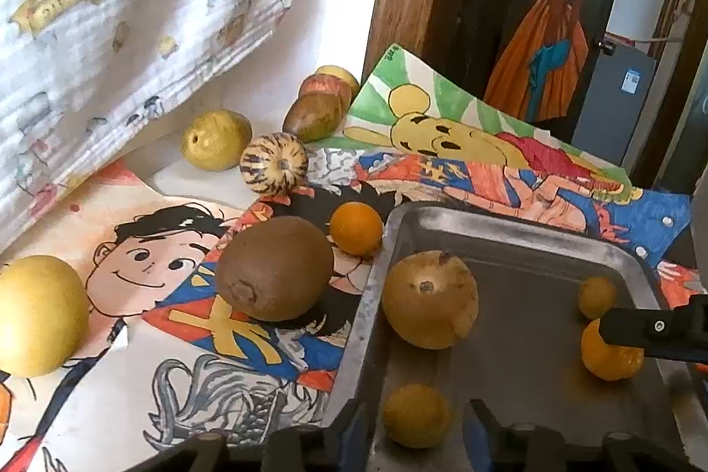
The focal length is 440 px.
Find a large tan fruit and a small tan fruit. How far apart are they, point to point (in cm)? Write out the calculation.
Large tan fruit: pixel (430, 299), depth ≈ 21.2 cm
Small tan fruit: pixel (417, 416), depth ≈ 17.3 cm
Offset across the image ≈ 4.8 cm
Depth offset = 21.2 − 17.3 = 3.9 cm
Total distance = √(offset across the image² + depth offset²) = √(4.8² + 3.9²) = 6.2 cm
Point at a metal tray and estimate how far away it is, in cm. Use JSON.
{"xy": [529, 235], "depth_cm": 33.3}
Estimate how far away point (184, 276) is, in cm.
23.6
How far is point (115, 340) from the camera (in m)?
0.17
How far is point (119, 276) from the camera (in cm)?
22.4
